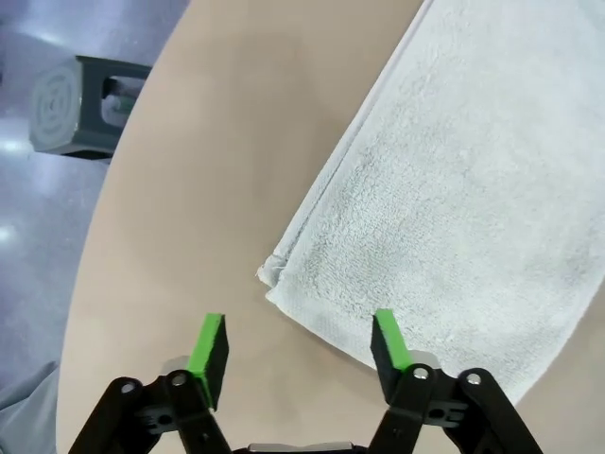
Is the point at (197,288) more remote from the camera than the point at (479,207)?
Answer: Yes.
What's the 3D distance the point at (137,72) to the cloth near (453,189)?
Answer: 1039mm.
I need to know: is the point at (590,222) nearer the camera than the point at (485,428) is?
Answer: No.
Does the camera see the point at (137,72) at a greater distance than the point at (576,157)?
Answer: Yes.
Is the cloth near (453,189) out past 300mm from the camera?
Answer: No.
